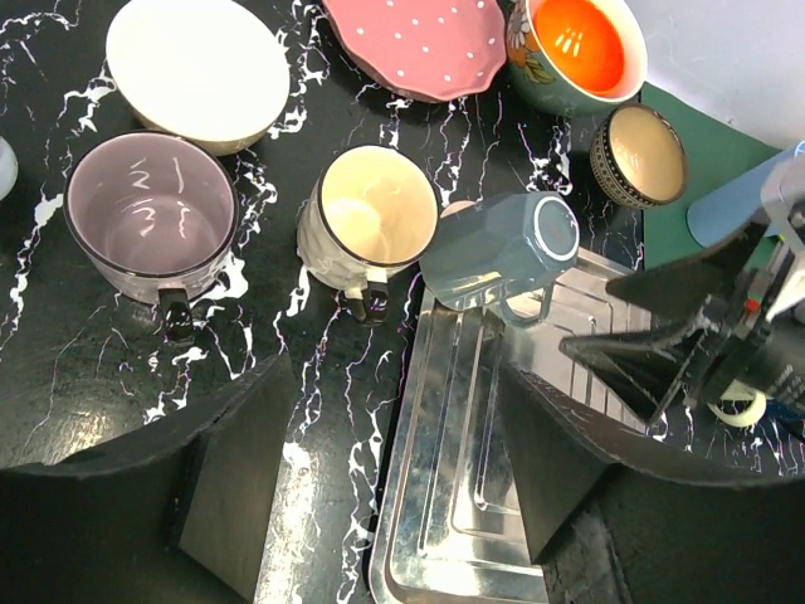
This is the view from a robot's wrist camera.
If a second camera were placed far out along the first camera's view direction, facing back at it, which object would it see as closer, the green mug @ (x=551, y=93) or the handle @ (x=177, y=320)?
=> the green mug
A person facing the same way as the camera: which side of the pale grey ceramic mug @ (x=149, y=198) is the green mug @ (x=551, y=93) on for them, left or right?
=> right
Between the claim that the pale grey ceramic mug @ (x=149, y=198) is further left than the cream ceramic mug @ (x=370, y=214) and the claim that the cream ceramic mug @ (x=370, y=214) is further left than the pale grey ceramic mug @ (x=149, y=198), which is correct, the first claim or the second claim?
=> the first claim
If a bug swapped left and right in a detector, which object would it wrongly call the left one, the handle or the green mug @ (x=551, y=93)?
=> the green mug
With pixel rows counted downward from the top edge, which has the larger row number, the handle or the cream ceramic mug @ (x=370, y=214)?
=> the handle
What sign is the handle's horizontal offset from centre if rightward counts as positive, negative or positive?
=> negative
